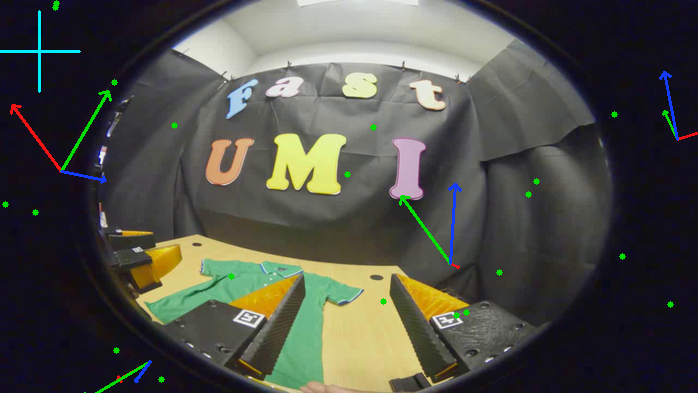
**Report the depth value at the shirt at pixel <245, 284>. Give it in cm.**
42.4 centimeters

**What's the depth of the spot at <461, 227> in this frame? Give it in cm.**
68.0 centimeters

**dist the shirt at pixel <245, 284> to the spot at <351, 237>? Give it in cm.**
49.6 centimeters

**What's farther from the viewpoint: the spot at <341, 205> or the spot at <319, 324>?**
the spot at <341, 205>

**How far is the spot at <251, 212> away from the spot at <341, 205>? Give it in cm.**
43.0 centimeters

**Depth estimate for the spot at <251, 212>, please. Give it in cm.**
73.2 centimeters

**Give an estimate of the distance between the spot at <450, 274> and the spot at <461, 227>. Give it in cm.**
26.5 centimeters

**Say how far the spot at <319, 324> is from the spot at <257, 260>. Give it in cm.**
47.3 centimeters

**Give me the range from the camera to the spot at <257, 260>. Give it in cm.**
64.6 centimeters

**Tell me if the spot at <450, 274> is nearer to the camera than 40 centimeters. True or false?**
false

